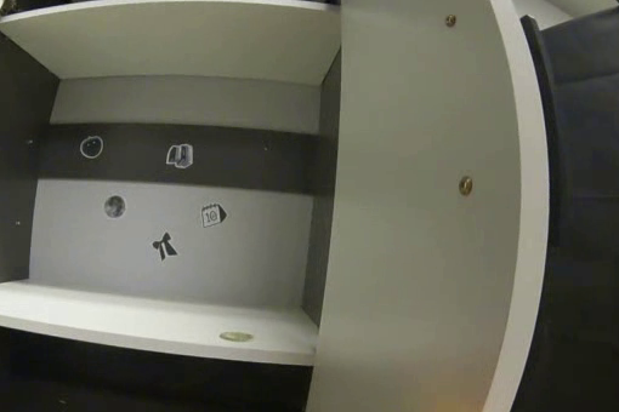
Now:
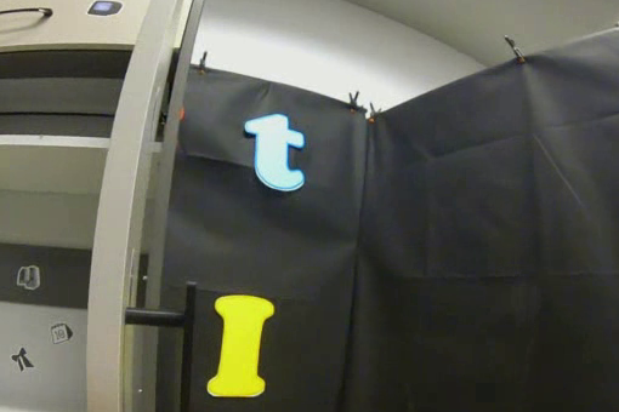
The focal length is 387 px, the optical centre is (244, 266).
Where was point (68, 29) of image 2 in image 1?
out of view
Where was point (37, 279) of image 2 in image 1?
[189, 157]
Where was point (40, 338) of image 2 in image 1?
[188, 221]
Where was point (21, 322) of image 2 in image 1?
[167, 205]
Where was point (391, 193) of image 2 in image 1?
hidden
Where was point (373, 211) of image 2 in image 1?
hidden
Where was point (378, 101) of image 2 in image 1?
hidden
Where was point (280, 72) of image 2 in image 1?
hidden
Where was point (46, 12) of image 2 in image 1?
out of view
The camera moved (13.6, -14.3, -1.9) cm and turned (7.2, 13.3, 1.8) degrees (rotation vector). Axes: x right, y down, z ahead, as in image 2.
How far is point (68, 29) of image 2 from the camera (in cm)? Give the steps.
In image 1: out of view, so can't triangulate
Estimated depth ≈ 39.2 cm
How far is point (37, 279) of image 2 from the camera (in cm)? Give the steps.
In image 1: (189, 157)
Lens distortion: too large to triangulate
Estimated depth ≈ 62.1 cm
